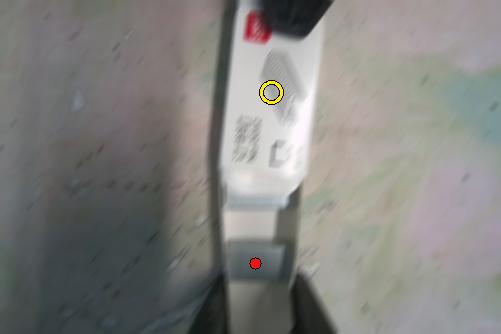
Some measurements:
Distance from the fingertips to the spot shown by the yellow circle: 6.7 centimeters.
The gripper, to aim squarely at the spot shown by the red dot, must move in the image up.
